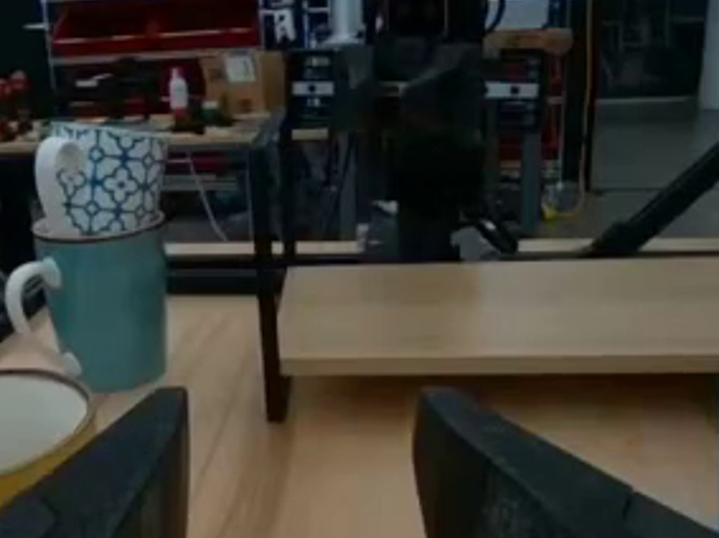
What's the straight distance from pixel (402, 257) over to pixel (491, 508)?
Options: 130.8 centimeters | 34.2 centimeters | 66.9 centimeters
66.9 centimeters

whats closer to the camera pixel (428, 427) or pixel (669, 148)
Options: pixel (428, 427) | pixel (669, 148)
pixel (428, 427)

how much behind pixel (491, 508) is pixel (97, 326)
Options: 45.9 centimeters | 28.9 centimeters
45.9 centimeters

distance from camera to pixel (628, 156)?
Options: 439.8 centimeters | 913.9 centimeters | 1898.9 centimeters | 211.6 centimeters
439.8 centimeters

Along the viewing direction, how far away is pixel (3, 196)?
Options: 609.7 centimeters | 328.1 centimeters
328.1 centimeters

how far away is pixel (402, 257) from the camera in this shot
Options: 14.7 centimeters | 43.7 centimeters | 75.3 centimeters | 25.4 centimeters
75.3 centimeters

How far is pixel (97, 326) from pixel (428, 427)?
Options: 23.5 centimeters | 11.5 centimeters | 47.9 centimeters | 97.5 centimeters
47.9 centimeters

